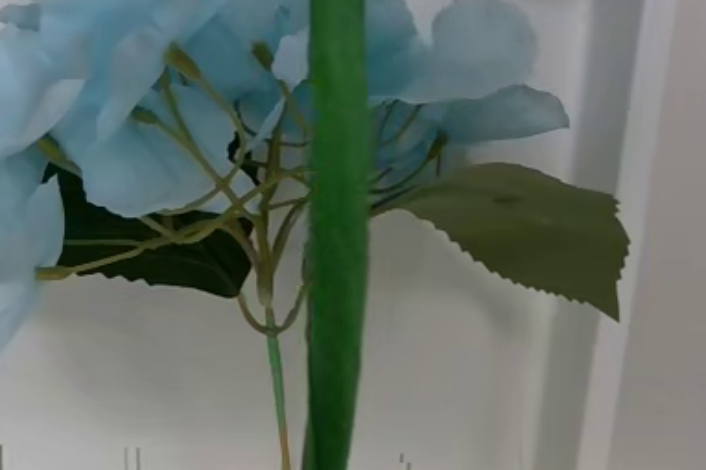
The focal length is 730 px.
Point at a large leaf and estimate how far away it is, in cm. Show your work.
Location: (528, 227)
Edge pixels: (419, 188), (624, 261)
Size in pixels = √((624 - 419)² + (261 - 188)²) = 218 px
Real size ≈ 6.3 cm
Depth = focal length · real size / size in pixels = 730 · 6.3 / 218 = 21.1 cm
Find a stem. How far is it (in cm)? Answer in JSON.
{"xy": [273, 351], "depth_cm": 27.3}
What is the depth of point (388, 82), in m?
0.213
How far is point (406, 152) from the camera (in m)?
0.239
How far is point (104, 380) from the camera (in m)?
0.272
